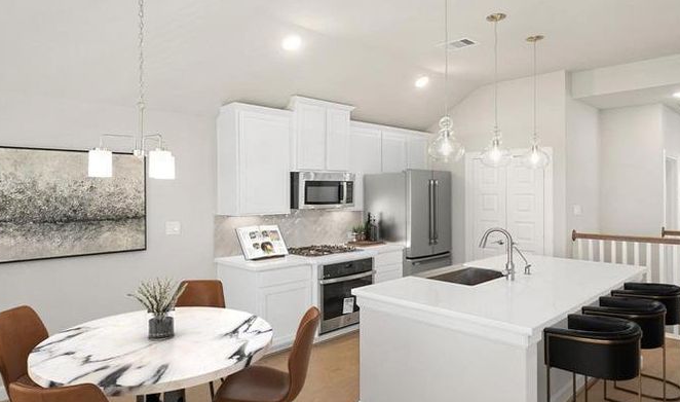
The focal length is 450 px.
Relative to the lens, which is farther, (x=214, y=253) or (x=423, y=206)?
(x=423, y=206)

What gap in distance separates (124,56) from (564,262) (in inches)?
160

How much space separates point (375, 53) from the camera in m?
4.55

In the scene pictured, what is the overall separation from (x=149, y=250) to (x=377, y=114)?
3278 mm

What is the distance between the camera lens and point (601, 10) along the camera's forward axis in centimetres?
361

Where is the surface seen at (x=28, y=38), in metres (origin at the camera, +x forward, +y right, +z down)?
(2.87, -2.09, -1.09)

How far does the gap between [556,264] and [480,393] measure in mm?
1968

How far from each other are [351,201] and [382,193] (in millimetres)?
430

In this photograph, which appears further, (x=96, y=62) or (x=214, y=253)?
(x=214, y=253)

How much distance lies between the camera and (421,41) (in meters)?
4.20

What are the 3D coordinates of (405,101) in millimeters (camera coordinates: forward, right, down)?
(5824, 817, -1277)

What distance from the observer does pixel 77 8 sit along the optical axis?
2.78 meters

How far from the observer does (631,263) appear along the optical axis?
561 centimetres

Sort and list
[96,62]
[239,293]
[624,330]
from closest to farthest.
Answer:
[624,330]
[96,62]
[239,293]

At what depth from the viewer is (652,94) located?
5324 mm

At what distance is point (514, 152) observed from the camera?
575 centimetres

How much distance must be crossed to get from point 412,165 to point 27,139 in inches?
184

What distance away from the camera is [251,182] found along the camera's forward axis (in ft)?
14.5

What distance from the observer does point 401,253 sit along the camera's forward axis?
5.50m

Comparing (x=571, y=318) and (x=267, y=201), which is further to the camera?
(x=267, y=201)

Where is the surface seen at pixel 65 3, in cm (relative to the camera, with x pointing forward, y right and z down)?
(272, -174, -125)

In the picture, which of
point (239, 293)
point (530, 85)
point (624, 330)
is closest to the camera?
point (624, 330)

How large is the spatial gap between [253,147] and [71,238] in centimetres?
180
